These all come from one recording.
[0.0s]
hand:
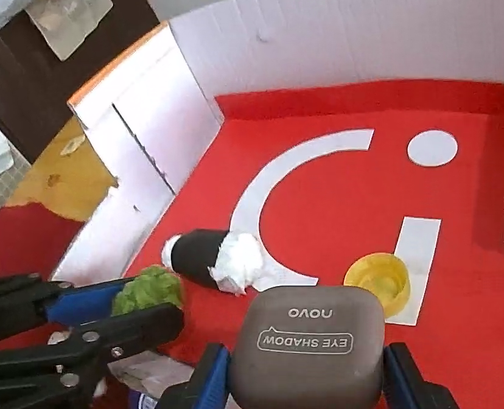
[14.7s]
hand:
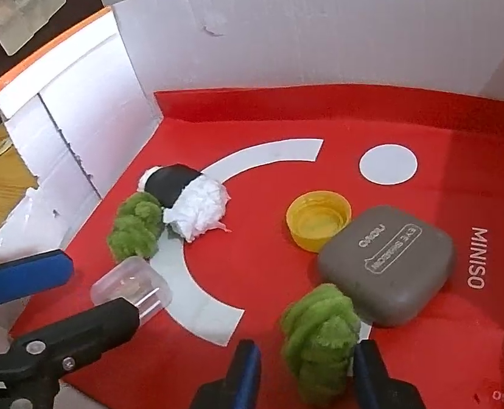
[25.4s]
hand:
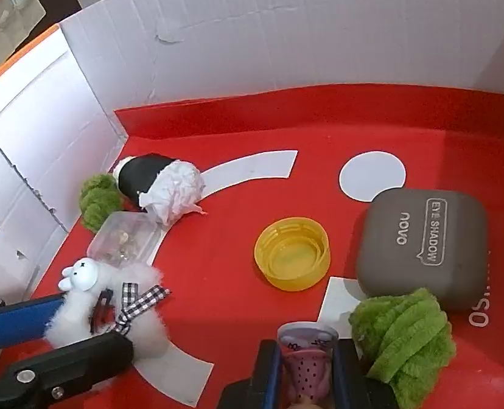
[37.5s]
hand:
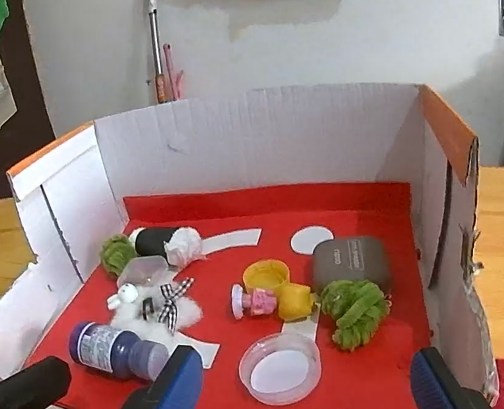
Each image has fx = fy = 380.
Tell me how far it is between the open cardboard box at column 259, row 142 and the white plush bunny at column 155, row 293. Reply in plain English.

About 13.7 centimetres apart.

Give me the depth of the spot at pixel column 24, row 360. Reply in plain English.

Depth: 21.3 centimetres.

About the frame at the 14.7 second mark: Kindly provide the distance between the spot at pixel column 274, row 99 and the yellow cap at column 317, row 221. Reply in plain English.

Looks like 10.0 centimetres.

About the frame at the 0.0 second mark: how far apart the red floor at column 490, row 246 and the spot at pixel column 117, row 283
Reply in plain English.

Roughly 19.0 centimetres in a straight line.

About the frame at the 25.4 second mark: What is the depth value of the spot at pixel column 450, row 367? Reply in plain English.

Maybe 10.3 centimetres.

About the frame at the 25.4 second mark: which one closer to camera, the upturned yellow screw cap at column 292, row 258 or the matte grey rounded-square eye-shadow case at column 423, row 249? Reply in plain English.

Closer: the matte grey rounded-square eye-shadow case

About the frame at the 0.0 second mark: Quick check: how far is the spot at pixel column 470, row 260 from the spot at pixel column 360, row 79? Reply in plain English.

Around 14.5 centimetres, point to point.

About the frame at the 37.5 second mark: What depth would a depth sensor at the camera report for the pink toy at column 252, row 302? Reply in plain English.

21.2 centimetres, roughly.

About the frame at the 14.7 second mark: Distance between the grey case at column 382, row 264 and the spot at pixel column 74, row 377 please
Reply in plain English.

About 15.0 centimetres.

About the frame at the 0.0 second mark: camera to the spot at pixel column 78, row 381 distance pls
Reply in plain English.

Estimated at 10.9 centimetres.

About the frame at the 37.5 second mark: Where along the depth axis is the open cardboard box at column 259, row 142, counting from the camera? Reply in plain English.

Estimated at 28.9 centimetres.

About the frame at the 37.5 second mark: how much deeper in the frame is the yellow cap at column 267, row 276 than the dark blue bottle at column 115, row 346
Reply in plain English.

Roughly 6.5 centimetres farther from the camera.

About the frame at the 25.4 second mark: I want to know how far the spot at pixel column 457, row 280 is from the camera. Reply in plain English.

About 10.7 centimetres from the camera.

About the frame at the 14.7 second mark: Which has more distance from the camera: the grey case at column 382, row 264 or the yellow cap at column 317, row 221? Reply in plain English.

That would be the yellow cap.

